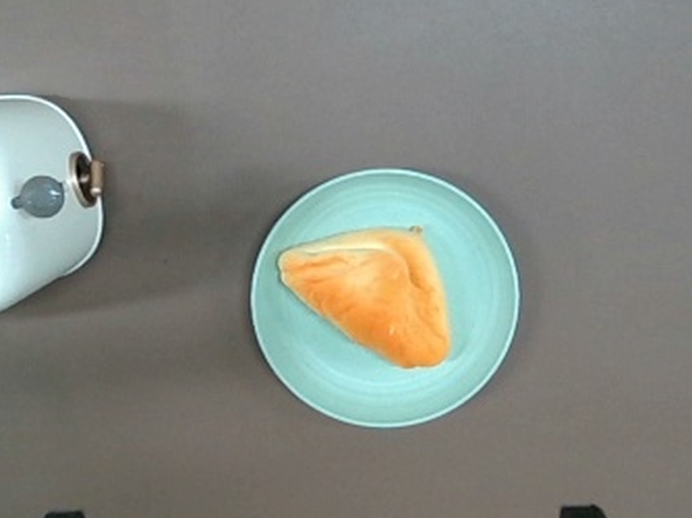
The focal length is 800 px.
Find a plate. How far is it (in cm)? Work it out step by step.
Location: (342, 380)
Opposite edges: (251, 298), (519, 298)
Size in pixels = 519 - 251 = 268 px
Physical size ~ 20.1 cm
Depth = focal length * physical size / size in pixels = 800 * 20.1 / 268 = 60.0 cm
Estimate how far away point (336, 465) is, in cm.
64.2
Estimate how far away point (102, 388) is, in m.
0.63
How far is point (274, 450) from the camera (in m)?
0.64
